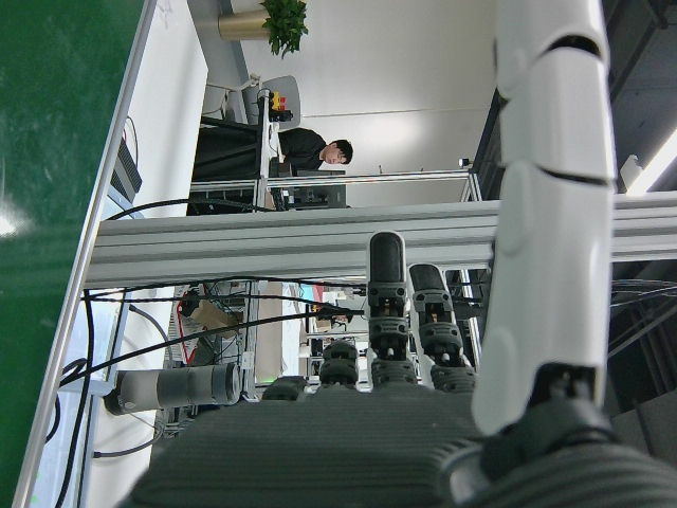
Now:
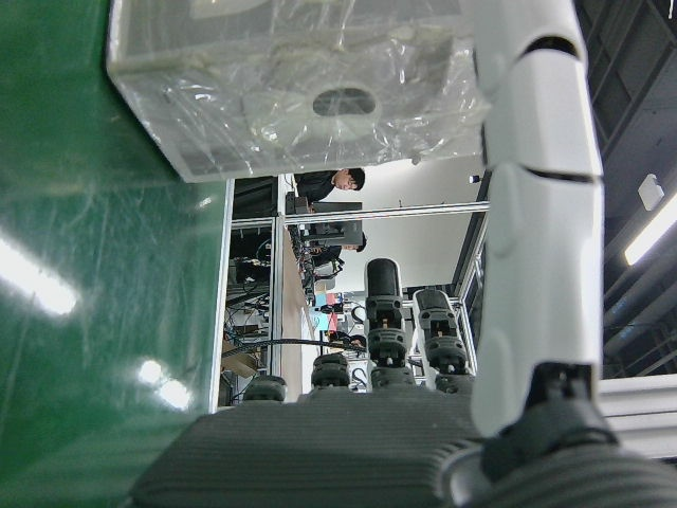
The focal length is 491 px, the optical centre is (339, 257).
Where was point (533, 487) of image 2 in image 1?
on the gripper
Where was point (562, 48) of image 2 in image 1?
on the gripper
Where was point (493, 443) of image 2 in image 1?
on the gripper
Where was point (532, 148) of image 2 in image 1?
moved
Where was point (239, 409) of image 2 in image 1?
on the gripper
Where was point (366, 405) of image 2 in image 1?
on the gripper
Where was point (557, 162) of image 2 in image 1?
moved
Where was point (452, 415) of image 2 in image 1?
on the gripper
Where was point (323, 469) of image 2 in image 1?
on the gripper
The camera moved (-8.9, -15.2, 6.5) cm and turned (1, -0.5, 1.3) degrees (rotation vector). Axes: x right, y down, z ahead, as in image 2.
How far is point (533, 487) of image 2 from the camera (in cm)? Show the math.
Same point in image 1: it moves with the camera, so can't triangulate
Depth by eye ≈ 7.4 cm
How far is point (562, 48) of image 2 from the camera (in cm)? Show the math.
Same point in image 1: it moves with the camera, so can't triangulate
Depth by eye ≈ 9.0 cm
